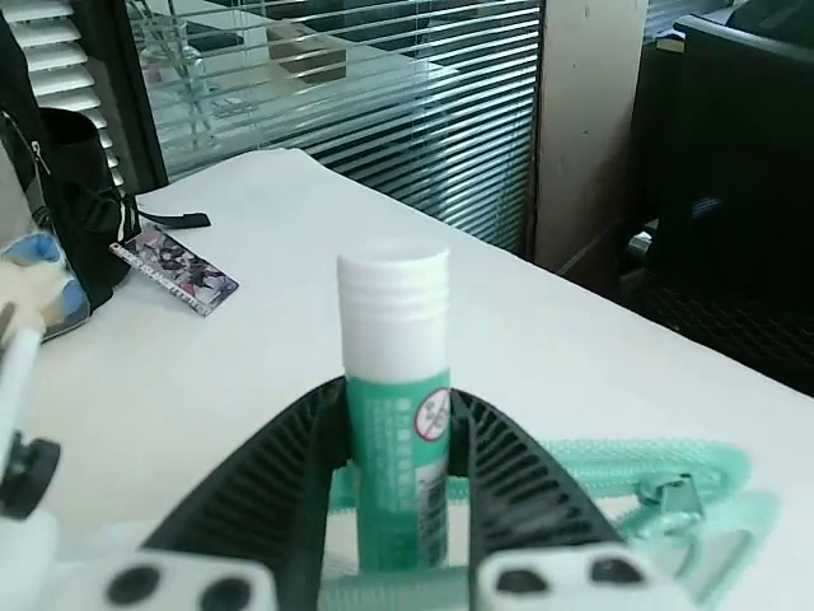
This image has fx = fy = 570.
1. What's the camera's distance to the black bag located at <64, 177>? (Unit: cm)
43.8 cm
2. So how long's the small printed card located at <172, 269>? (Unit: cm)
10.1 cm
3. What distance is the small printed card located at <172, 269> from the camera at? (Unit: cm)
51.4 cm
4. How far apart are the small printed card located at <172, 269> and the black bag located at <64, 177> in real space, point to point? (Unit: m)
0.112 m
